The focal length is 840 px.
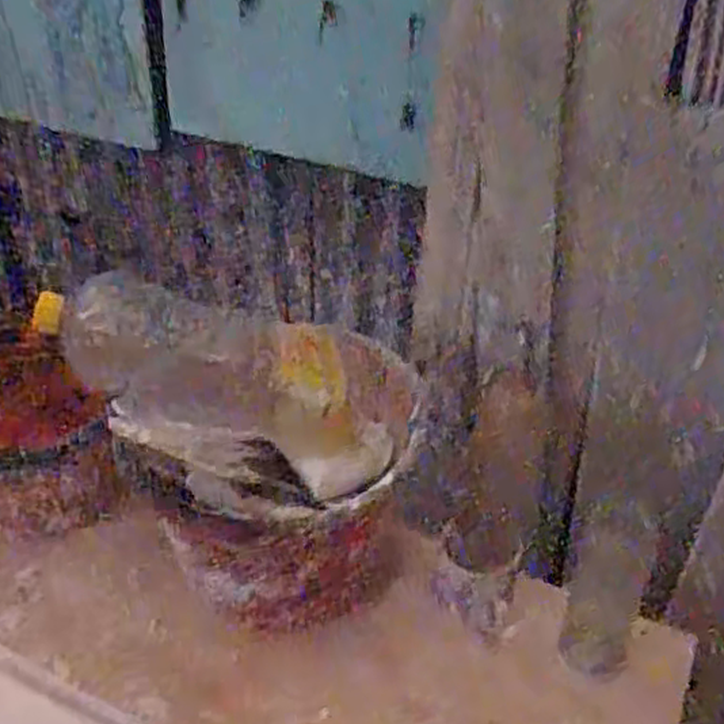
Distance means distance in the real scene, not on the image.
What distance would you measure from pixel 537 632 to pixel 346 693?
19.4cm

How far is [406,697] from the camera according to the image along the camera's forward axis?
766mm

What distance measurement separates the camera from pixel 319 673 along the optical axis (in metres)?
0.783

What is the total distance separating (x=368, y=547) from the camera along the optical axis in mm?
803

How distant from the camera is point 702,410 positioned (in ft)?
2.842

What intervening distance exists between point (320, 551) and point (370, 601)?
6.9cm

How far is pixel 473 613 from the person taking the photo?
0.809 meters

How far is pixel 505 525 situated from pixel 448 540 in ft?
0.200

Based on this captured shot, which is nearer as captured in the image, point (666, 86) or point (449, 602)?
point (666, 86)

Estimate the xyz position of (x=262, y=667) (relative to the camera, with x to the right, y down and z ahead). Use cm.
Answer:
(-9.3, 28.5, 78.6)

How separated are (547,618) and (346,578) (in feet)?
0.663

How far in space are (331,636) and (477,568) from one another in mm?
155

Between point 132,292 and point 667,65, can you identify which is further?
point 132,292

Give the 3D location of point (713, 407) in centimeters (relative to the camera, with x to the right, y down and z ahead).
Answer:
(36.4, 4.7, 86.5)

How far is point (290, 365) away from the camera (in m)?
0.824

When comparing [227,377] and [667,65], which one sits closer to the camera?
[667,65]

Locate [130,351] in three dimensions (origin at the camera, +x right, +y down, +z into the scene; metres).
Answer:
(-0.222, -0.010, 0.817)

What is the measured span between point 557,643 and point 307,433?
318mm

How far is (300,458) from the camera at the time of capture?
0.840m

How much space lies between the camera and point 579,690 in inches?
30.95

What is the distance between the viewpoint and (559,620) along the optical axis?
0.822 metres
